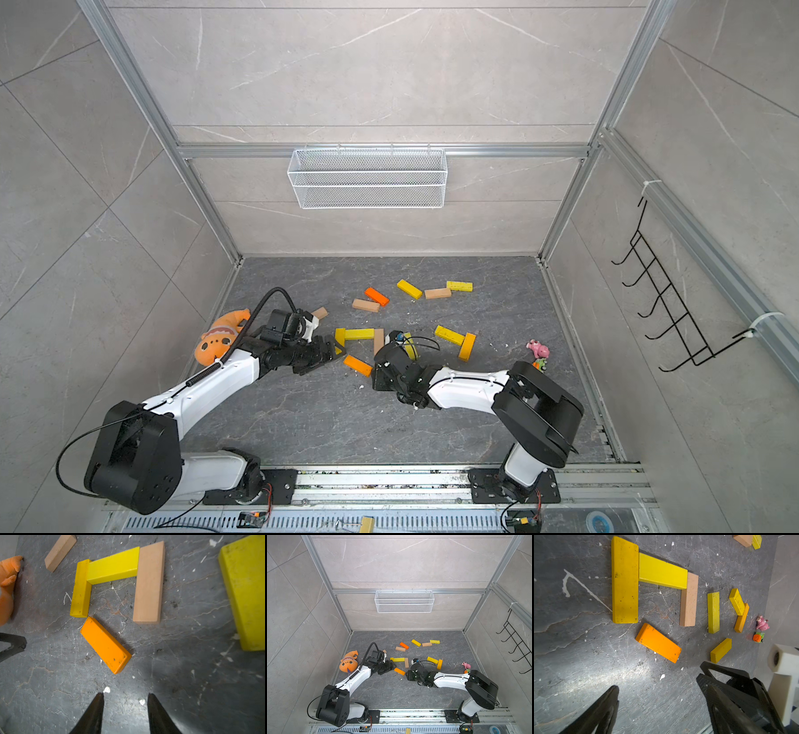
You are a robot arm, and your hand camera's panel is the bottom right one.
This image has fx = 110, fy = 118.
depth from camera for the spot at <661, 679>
20.7 centimeters
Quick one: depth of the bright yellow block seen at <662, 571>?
15.6 centimeters
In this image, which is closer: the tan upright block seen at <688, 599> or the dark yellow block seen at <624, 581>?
the dark yellow block
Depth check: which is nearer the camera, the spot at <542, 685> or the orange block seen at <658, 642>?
the spot at <542, 685>
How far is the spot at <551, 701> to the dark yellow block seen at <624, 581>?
14.5 centimeters
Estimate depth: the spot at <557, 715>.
12.3 centimeters
